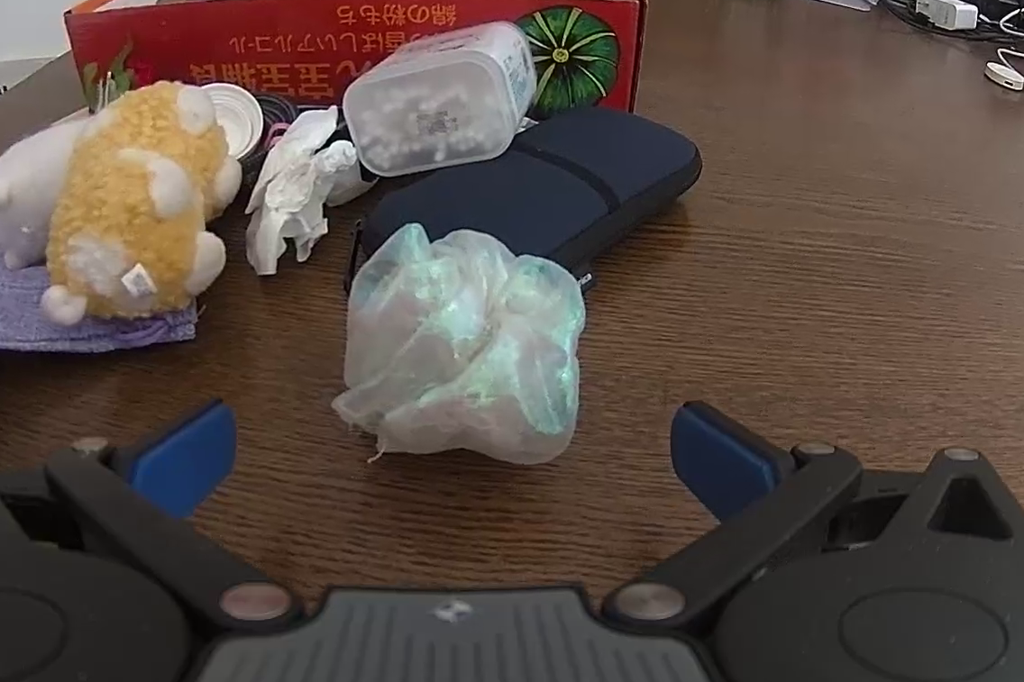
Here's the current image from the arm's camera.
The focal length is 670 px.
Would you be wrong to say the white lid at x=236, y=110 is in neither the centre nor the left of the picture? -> yes
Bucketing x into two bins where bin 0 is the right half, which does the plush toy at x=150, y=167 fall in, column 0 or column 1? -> column 1
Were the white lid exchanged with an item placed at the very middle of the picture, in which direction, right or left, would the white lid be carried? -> right
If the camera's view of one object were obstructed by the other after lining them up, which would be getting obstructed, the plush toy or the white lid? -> the white lid
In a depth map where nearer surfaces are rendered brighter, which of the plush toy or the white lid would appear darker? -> the white lid
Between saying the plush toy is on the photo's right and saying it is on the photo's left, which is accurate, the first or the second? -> the second
